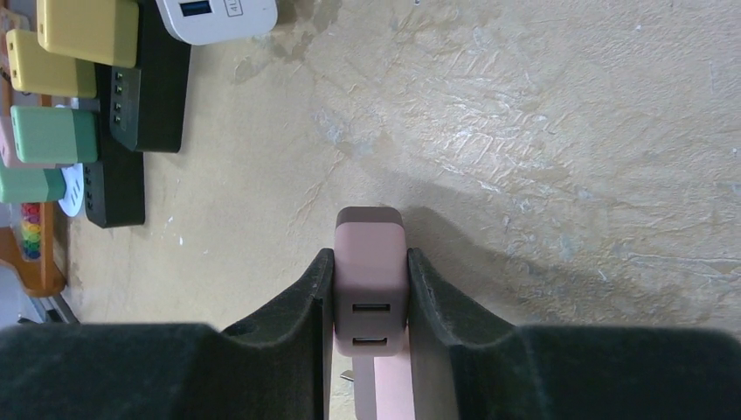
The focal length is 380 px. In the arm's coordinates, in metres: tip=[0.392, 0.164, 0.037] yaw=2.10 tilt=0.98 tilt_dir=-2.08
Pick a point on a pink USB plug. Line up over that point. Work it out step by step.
Pink USB plug: at (371, 273)
Going straight down, the gripper lands at: (410, 245)
Offset right in the picture ≈ 0.015 m (measured in the arm's xy plane; from this camera angle, the point appears left of the landing spot)
Offset up in the picture ≈ -0.002 m
Picture right, in the arm's axes = (cos(yaw), sin(yaw)) = (cos(2.10), sin(2.10)) = (-0.505, 0.863)
Picture up, in the arm's axes = (-sin(yaw), cos(yaw)) = (-0.863, -0.505)
Move = offset right * picture right + offset up * picture up = 0.015 * (-0.505, 0.863) + (-0.002) * (-0.863, -0.505) = (-0.006, 0.014) m
Goal = tip + move = (0.392, 0.164) + (-0.006, 0.014) = (0.386, 0.178) m
Length of the move = sqrt((-0.006)^2 + 0.014^2) = 0.015 m
Lined up before moving (within 0.02 m)? 0.015 < 0.02, so yes
